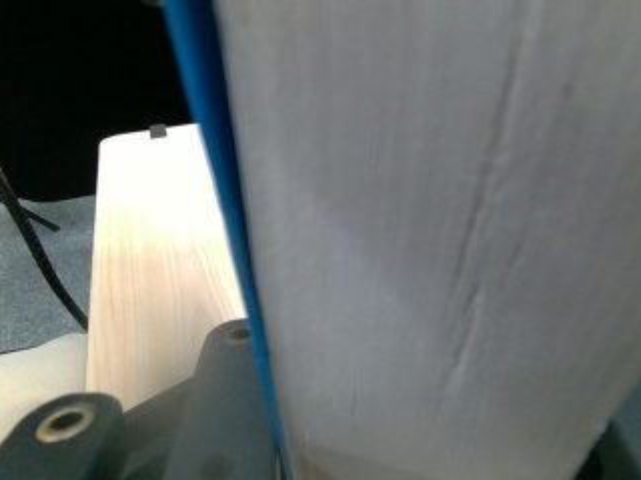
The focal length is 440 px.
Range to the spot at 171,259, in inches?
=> Around 14.7 in
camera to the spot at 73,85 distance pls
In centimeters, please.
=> Around 124.2 cm
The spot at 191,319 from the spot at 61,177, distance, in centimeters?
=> Around 134.2 cm
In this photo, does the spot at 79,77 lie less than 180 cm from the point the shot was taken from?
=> Yes
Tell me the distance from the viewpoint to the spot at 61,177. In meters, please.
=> Around 1.421 m
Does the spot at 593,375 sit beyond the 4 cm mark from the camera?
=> Yes
